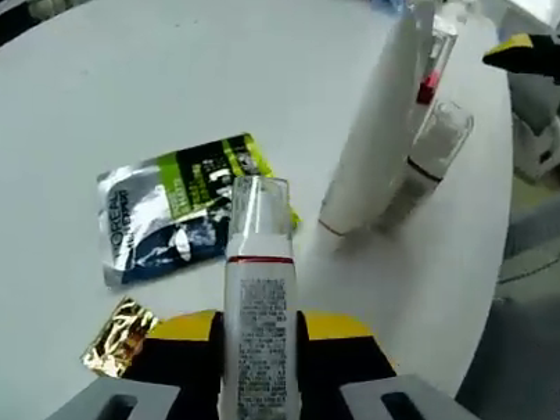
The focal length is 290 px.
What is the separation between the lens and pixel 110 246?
20.8cm

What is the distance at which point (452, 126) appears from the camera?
146mm

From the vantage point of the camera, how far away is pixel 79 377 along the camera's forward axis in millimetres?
147

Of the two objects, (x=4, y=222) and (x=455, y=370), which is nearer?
(x=455, y=370)

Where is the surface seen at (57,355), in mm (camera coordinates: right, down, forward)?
(-159, 114, 152)

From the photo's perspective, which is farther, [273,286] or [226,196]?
[226,196]

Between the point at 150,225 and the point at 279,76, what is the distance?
0.852 feet

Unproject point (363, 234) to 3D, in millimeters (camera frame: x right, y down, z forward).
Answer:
(71, 21, 240)

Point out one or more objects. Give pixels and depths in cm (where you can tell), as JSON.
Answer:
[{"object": "white round table", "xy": [53, 121], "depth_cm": 28.4}, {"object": "red collar", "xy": [427, 88], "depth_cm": 14.9}, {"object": "slim white bottle", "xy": [258, 262], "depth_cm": 11.7}, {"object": "tall white tube", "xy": [373, 121], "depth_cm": 11.8}, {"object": "small gold packet", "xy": [119, 337], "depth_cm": 17.1}, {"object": "small clear-capped bottle", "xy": [440, 142]}]

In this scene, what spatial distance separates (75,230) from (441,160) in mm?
286

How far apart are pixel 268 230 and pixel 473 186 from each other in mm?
282

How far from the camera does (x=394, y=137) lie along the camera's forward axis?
0.129 metres

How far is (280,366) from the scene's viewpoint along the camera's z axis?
9.6cm

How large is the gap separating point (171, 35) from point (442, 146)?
48.0 cm

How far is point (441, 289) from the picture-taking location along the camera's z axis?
0.710ft

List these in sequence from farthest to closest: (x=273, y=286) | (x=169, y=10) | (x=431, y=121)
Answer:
(x=169, y=10) > (x=431, y=121) > (x=273, y=286)

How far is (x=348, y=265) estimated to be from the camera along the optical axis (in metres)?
0.224

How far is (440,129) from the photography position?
150mm
